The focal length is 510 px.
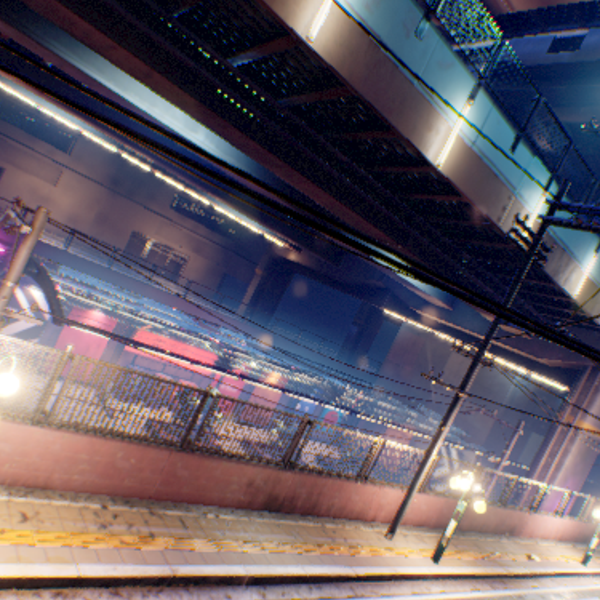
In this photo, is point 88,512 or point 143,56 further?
point 143,56

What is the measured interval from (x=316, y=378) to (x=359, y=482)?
15.2 meters

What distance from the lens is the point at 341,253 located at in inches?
1524

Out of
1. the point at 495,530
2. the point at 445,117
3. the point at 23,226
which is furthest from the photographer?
the point at 495,530

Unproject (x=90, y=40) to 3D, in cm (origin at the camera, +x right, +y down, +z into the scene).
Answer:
(-499, -622, 1323)

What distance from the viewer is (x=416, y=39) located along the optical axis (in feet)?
41.1

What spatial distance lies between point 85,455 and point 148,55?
9365mm

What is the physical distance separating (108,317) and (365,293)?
17647mm

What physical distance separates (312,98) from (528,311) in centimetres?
1688

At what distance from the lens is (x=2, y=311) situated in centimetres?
915

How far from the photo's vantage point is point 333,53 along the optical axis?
1149 centimetres

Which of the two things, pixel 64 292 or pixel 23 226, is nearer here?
pixel 23 226

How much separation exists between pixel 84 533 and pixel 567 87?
115ft

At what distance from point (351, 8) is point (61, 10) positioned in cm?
634

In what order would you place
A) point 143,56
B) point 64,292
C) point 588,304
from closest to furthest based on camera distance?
point 143,56, point 64,292, point 588,304

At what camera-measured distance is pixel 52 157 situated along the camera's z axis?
46.5 metres

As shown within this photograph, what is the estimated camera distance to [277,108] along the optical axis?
14496mm

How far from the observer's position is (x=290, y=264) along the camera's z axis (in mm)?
46432

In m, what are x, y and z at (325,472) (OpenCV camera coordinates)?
(0.63, 3.98, 11.47)

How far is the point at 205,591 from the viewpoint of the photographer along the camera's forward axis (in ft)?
25.3

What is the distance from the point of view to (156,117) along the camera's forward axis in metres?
18.5

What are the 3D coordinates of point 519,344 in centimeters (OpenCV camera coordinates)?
(1158, 239, 2595)

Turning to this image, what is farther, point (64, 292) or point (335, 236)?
point (64, 292)
